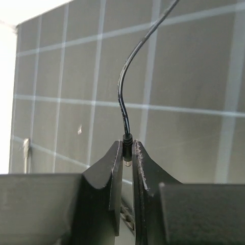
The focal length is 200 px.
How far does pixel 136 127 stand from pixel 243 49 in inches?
6.03

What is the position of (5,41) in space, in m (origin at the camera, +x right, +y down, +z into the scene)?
(-0.314, -0.218, 0.546)

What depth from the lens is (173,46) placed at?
241mm

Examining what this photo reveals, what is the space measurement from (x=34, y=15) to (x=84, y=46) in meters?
0.217

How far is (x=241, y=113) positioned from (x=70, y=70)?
0.296m

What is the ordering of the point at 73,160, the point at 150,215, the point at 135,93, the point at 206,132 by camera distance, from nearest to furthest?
the point at 150,215 → the point at 206,132 → the point at 135,93 → the point at 73,160

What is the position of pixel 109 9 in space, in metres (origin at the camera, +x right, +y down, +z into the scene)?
(-0.020, -0.177, 0.312)

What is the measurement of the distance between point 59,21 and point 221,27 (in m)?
0.318

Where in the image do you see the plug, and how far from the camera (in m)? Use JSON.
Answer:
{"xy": [127, 153], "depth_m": 0.137}

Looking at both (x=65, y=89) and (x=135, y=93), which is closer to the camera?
(x=135, y=93)

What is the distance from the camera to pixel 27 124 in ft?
1.587

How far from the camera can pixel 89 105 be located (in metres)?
0.338

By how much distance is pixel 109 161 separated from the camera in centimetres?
10.1

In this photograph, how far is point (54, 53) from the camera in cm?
41.2

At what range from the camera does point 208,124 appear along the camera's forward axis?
212mm

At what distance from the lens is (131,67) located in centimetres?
28.3

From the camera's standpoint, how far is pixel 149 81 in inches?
10.33

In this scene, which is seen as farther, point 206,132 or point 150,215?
point 206,132
